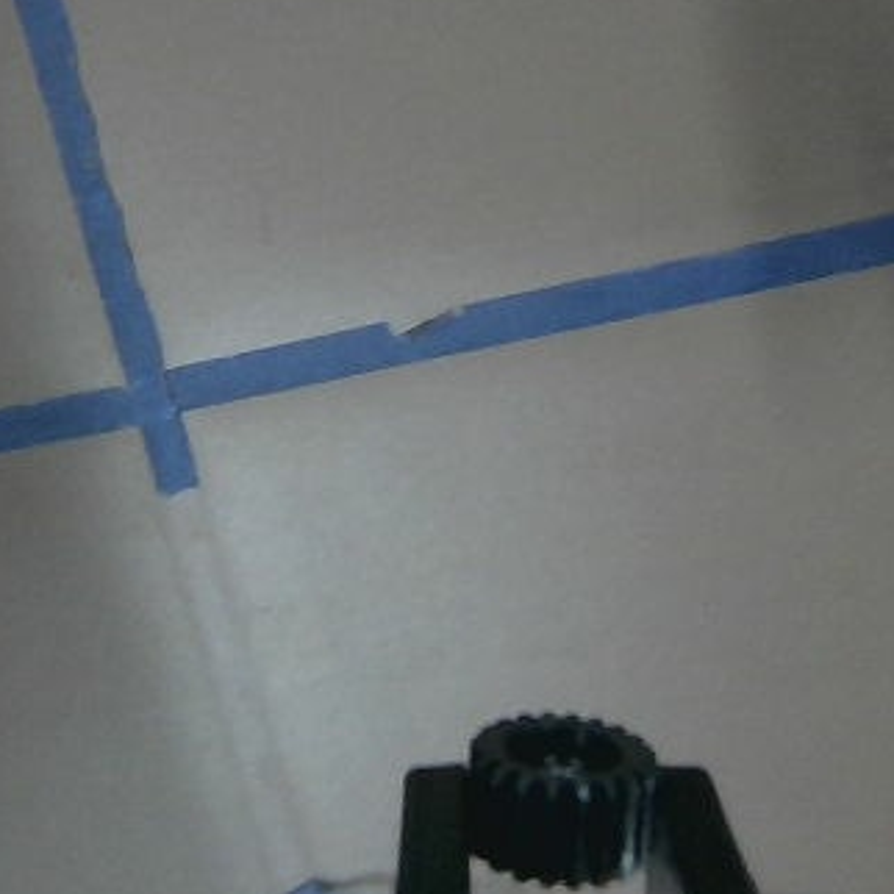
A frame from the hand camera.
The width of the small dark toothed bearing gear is 20 mm.
